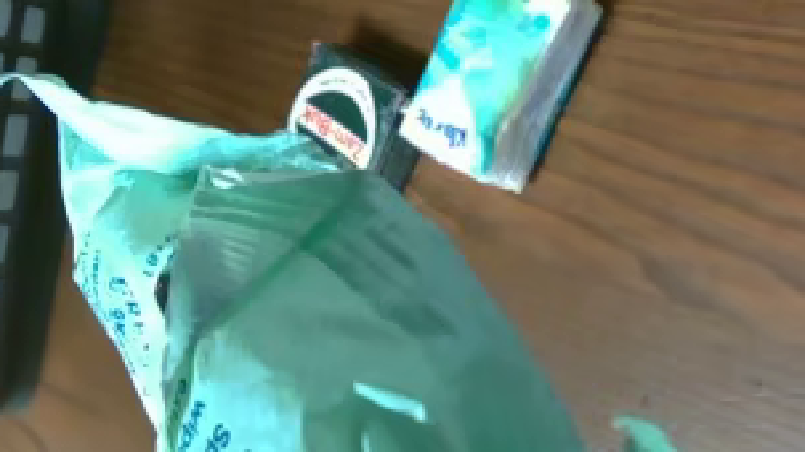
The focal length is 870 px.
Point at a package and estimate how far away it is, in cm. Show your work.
Position in the image: (500, 75)
Edge pixels: (437, 48), (564, 100)
Size in pixels = √((564 - 437)² + (100 - 48)²) = 137 px
True size ≈ 5.1 cm
Distance from the camera = focal length × true size / size in pixels = 870 × 5.1 / 137 = 32.4 cm
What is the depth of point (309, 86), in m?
0.388
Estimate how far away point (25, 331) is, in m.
0.597
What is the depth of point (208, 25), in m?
0.485
